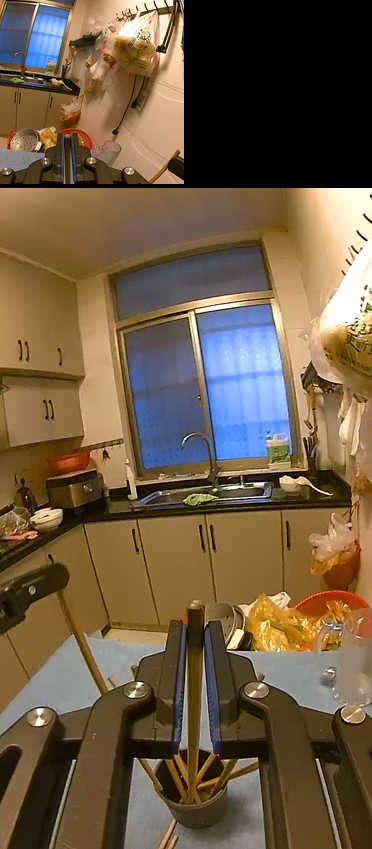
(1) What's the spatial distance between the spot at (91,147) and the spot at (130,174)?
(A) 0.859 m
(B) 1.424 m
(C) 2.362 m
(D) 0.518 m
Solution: A
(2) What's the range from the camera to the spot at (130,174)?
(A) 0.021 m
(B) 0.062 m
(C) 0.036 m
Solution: B
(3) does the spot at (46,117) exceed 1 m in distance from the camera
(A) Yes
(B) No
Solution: A
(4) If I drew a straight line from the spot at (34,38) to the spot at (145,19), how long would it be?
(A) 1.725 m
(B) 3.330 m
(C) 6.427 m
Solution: A
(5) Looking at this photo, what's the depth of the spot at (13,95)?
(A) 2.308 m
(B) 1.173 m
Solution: B
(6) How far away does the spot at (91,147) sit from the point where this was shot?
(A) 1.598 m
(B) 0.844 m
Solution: B
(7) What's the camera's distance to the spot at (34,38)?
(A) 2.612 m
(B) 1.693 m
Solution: B
